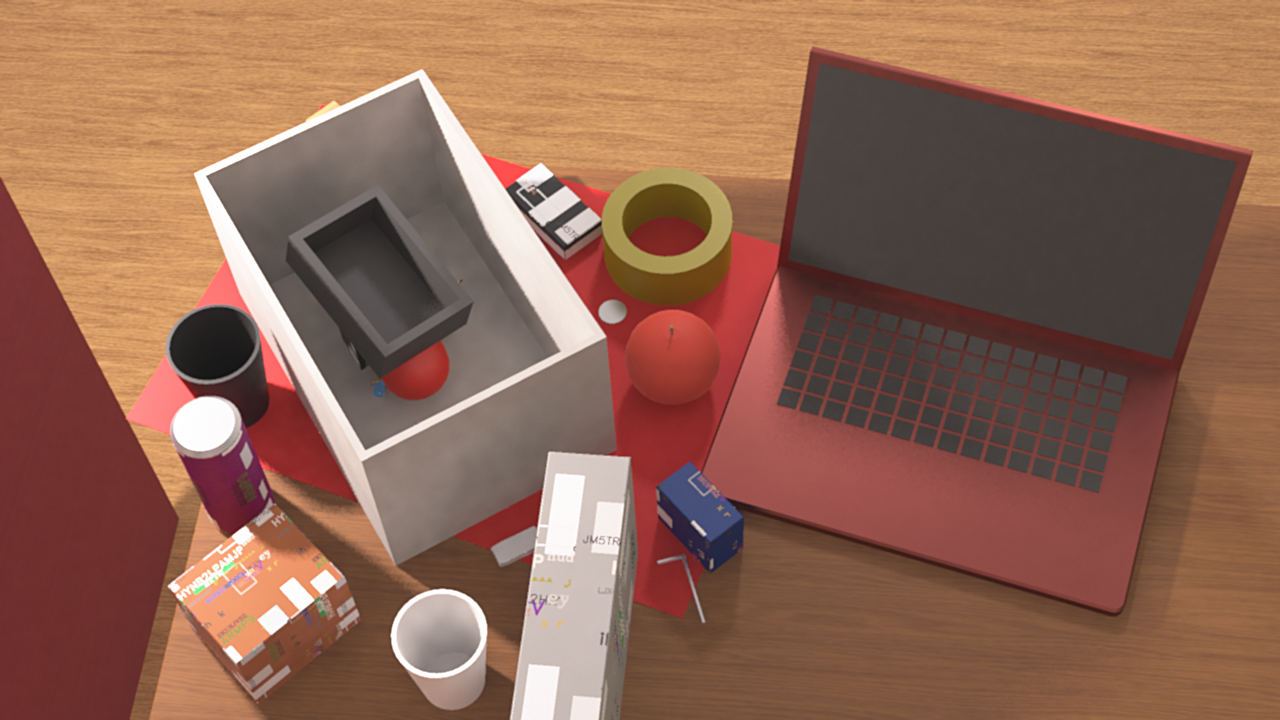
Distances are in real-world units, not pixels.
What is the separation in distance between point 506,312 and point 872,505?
353 mm

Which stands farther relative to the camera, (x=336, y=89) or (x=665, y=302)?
(x=336, y=89)

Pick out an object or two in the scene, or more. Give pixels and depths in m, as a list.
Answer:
- cup [443,646]: 1.453 m
- laptop [975,328]: 1.588 m

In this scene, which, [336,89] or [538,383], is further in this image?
[336,89]

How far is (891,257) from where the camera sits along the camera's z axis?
5.201 feet

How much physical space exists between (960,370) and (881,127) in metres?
0.21

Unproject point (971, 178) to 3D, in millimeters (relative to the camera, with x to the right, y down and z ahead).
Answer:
(262, -143, 1516)

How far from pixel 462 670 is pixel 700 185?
1.602 feet

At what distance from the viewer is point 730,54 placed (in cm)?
279.7

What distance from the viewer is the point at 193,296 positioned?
8.546ft

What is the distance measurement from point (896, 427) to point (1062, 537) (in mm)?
157

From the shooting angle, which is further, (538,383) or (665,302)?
(665,302)

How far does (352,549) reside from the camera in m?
1.51

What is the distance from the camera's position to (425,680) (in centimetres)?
137.4

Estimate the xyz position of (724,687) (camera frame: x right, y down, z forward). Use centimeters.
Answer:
(6.3, 24.6, 144.3)

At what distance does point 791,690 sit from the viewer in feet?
4.72

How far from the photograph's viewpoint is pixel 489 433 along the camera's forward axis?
142.6 cm

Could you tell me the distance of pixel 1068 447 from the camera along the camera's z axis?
1525 millimetres
